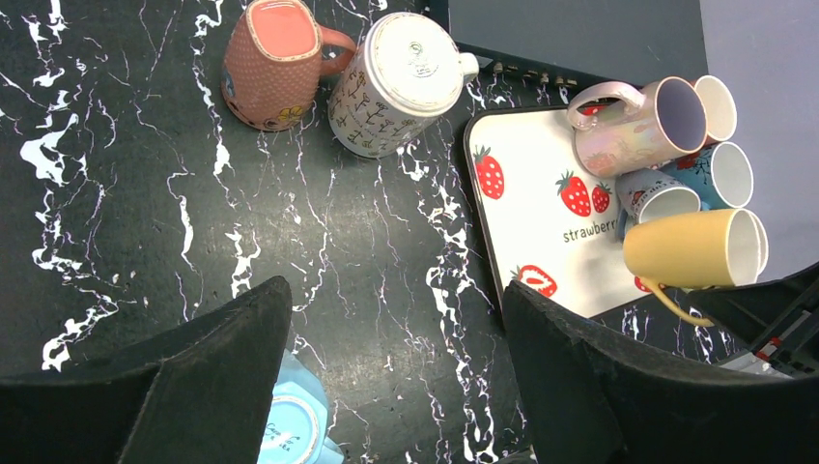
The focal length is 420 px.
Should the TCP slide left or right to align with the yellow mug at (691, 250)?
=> Right.
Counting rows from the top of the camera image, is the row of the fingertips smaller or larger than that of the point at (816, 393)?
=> Smaller.
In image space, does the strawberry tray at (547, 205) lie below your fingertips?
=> No.
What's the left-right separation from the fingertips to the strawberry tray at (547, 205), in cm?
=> 17.9 cm right.
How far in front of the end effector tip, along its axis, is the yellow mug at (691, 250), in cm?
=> 16.0 cm.
